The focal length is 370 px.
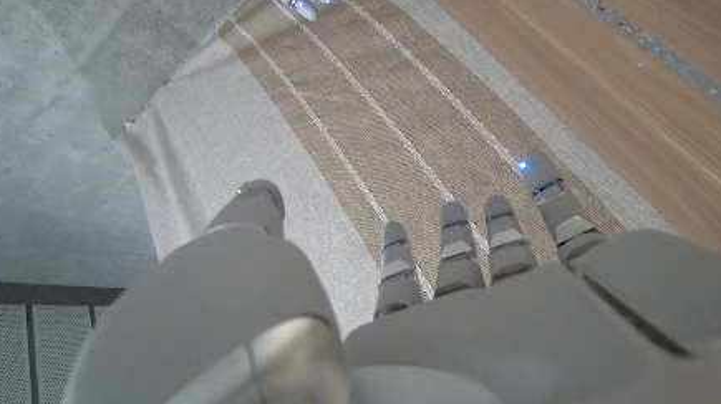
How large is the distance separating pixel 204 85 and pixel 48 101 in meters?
0.419

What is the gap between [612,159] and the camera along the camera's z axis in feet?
1.613

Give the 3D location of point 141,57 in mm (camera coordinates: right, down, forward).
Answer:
(-615, -378, 1070)

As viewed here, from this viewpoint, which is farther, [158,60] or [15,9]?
[158,60]

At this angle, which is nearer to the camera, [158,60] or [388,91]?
[388,91]

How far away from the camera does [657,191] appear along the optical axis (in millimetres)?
440

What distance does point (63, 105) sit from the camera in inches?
41.59

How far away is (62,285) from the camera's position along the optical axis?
4.776ft

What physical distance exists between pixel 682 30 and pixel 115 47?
121.2 cm

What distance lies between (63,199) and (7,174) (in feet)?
0.507

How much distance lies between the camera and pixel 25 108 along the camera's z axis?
3.343 ft

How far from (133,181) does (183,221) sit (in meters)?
0.553

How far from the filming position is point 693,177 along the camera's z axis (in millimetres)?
352

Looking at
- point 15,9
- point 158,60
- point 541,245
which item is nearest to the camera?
point 541,245

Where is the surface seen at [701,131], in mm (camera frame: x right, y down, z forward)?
(291, -55, 299)

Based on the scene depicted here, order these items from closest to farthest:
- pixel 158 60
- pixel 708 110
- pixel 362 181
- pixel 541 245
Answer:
pixel 708 110, pixel 541 245, pixel 362 181, pixel 158 60

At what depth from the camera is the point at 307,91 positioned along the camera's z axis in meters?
0.827

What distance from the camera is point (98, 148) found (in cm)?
117.8

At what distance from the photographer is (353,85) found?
2.548ft

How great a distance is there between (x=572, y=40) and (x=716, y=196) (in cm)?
19.9

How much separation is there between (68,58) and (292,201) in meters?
0.747

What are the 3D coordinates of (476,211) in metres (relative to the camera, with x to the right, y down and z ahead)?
(0.188, 0.013, 0.584)

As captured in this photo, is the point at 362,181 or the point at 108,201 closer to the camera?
the point at 362,181
